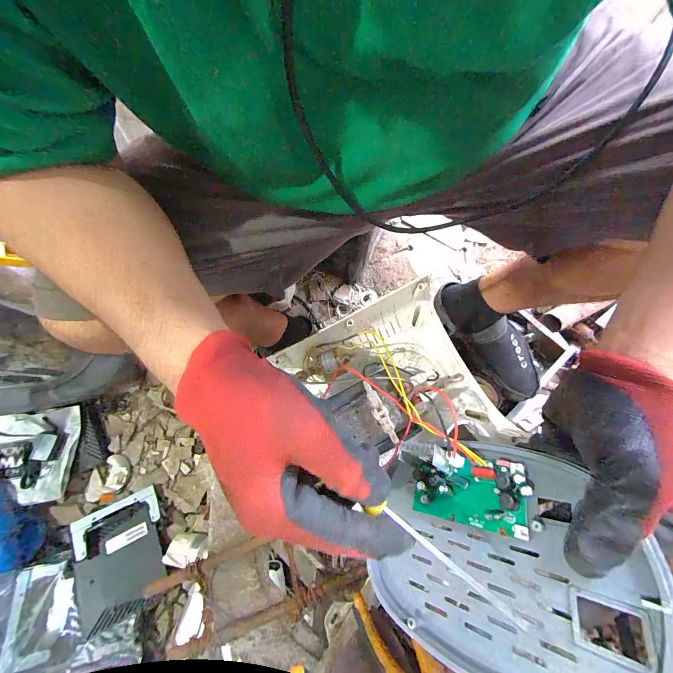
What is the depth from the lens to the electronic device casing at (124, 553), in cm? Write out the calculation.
Edges: (153, 486), (86, 638)
Physical span parallel to the image plane ≈ 35.7 cm
Apparent span = √((153 - 86)² + (638 - 486)²) = 166 px
Focal length ≈ 290 px
Depth = focal length · physical span / apparent span = 290 · 35.7 / 166 = 62.4 cm
